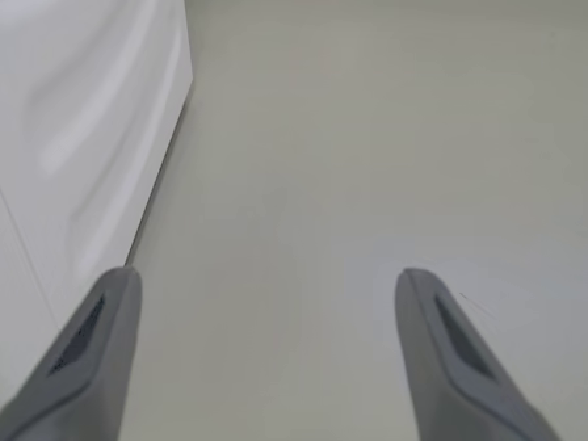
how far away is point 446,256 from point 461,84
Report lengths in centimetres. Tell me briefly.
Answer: I'd say 25.9 cm.
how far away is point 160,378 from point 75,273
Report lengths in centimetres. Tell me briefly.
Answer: I'd say 10.2 cm.
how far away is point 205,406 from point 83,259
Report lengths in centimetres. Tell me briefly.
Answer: I'd say 12.7 cm.
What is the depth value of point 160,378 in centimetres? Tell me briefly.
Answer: About 45.5 cm.
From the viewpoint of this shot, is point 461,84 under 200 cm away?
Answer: yes
